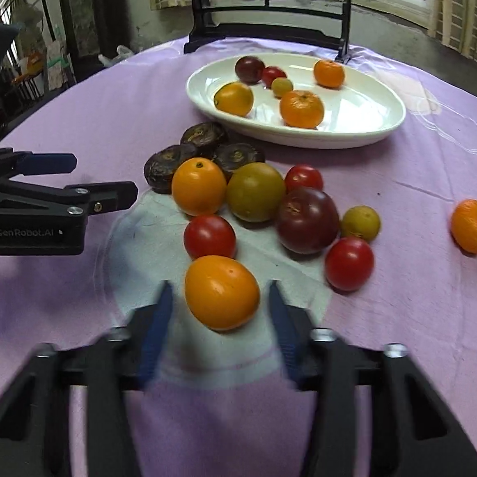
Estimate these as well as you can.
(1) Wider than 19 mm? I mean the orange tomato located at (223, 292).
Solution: Yes
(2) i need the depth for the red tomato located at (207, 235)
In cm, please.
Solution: 13.8 cm
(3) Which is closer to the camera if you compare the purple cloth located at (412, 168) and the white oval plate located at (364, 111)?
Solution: The purple cloth
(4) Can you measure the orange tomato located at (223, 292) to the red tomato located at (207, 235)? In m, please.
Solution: 0.038 m
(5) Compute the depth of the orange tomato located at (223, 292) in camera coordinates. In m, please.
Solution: 0.110 m
